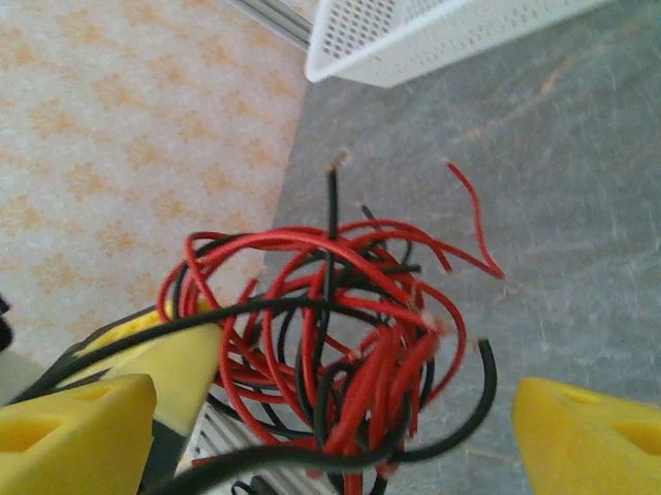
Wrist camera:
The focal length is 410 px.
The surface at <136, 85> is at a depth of 632 millimeters.
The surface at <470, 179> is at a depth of 384 millimeters.
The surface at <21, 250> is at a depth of 555 millimeters.
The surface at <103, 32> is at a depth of 603 millimeters.
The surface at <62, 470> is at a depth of 63 millimeters.
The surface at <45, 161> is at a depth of 568 millimeters.
